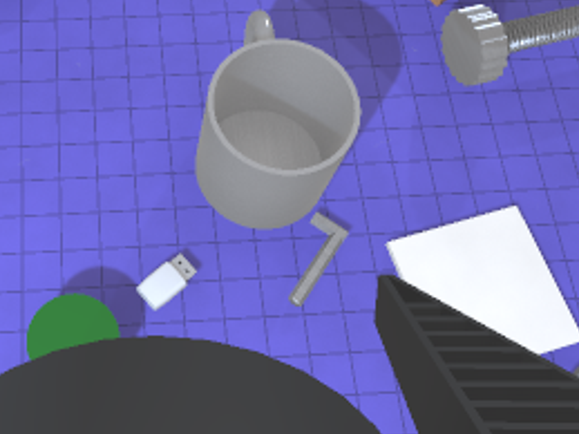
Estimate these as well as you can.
Q1. Which sits closer to the camera, the cylinder at (70,325) or point (434,110), in this frame?
A1. the cylinder at (70,325)

Q2. Is the hex key at (320,258) out past 90 centimetres from the camera?
A2. nope

Q3. Where along the depth axis is the mug at (273,126), counting from the camera?
A3. 51.8 centimetres

Q4. what is distance of the tile at (490,278) to the camera
A4. 50.8 centimetres

Q5. Give the depth of the bolt at (490,41) relative to the camera.
A5. 51.6 centimetres

Q6. Distance, the tile at (490,278) to the hex key at (320,258)?
A6. 9.7 centimetres

Q7. Measure the straight-line distance from the plug at (166,282) to the mug at (273,126).
A7. 12.1 centimetres

Q8. whats closer to the camera point (110,334) or point (521,294)
A8. point (110,334)

